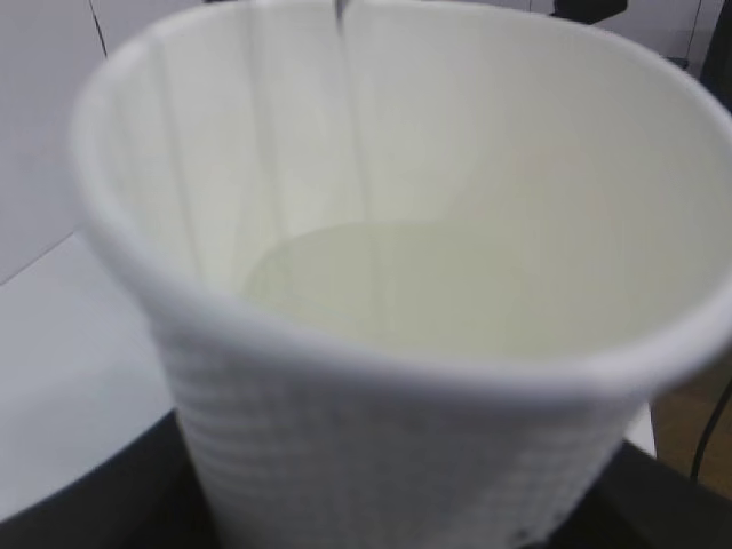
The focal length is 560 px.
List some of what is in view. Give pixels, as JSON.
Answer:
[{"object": "cup", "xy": [389, 344]}]

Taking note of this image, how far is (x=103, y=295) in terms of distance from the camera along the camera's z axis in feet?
1.81

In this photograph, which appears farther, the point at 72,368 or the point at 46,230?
the point at 46,230

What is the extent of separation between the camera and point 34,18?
54.4 cm

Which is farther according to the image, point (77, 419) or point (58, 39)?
point (58, 39)

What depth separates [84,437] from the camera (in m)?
0.40

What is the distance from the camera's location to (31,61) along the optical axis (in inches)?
21.55

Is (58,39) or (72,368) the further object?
(58,39)

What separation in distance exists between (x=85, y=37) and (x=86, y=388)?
1.239 ft

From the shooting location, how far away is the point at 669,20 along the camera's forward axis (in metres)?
1.35

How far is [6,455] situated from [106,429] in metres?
0.07

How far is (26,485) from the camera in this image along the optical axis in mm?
372

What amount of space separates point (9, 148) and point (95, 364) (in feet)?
0.79

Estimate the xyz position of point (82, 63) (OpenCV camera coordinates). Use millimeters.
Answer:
(-301, -205, 604)

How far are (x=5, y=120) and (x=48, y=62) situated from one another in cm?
7.5

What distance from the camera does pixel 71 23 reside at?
58.3 centimetres

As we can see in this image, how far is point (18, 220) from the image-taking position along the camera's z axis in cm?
57.5

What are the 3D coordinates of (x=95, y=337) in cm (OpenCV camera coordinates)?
(-23.9, 7.2, 49.9)
